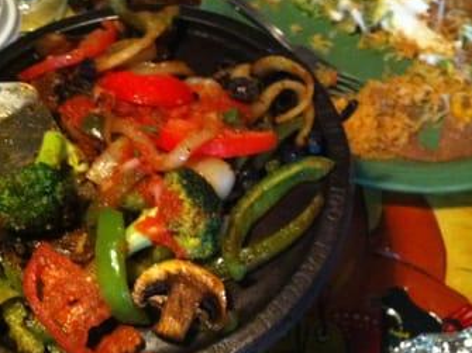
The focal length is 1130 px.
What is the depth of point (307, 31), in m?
0.853
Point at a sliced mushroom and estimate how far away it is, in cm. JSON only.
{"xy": [182, 297], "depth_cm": 61.9}
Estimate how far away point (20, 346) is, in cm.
61.1
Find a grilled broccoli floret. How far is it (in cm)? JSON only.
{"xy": [37, 191], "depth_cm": 62.8}
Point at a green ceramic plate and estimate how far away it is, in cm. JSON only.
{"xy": [376, 61], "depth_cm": 83.3}
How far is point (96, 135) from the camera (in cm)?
68.0
